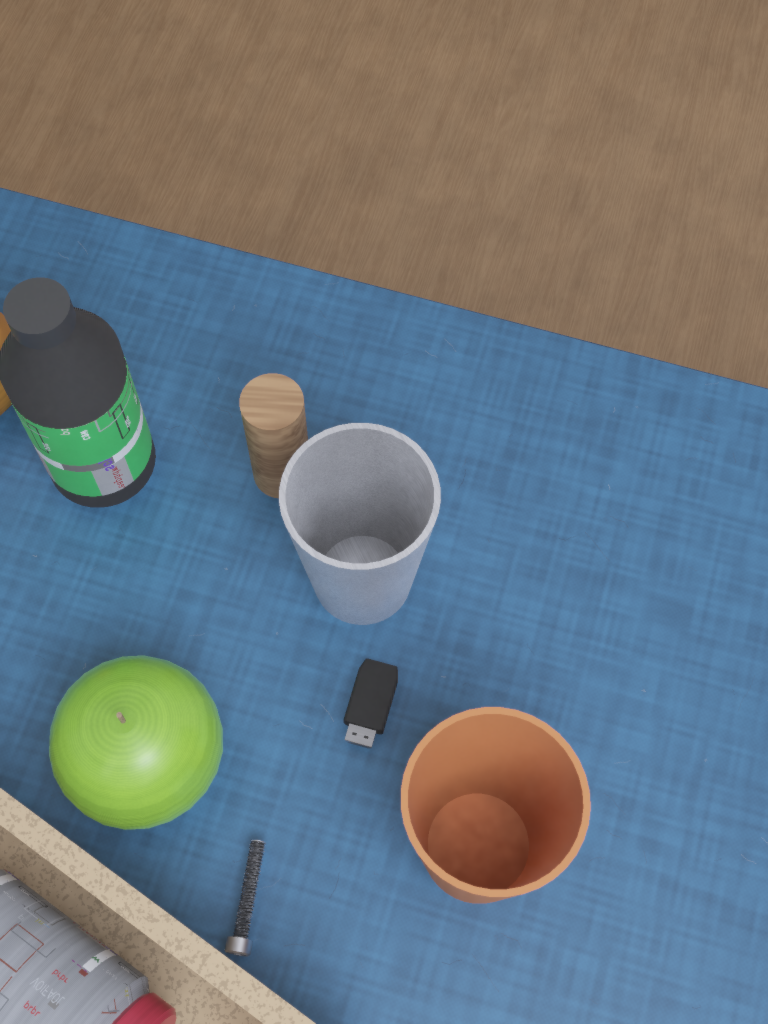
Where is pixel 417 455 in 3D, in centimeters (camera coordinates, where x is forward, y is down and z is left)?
(62.3, -2.6, -1.6)

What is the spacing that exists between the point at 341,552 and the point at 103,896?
22.4 cm

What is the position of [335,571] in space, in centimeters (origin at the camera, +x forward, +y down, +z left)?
(60.7, 2.7, 2.2)

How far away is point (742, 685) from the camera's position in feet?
2.255

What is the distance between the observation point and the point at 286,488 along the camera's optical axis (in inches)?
24.21

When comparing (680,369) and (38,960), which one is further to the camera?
(680,369)

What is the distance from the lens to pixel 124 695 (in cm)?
60.8

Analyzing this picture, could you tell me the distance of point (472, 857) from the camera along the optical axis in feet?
2.124

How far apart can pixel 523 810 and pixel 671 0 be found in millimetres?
1354

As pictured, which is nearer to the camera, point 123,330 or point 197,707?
point 197,707

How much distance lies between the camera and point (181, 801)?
24.17 inches

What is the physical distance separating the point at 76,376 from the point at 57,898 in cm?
25.0

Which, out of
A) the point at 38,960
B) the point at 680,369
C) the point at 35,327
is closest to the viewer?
the point at 38,960

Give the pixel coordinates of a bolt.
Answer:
(246, 902)

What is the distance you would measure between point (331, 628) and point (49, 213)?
317 mm

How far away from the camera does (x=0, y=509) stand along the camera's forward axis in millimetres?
726

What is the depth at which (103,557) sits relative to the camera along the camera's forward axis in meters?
0.715

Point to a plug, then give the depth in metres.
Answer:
[370,702], 0.673 metres

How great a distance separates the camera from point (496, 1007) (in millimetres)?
623
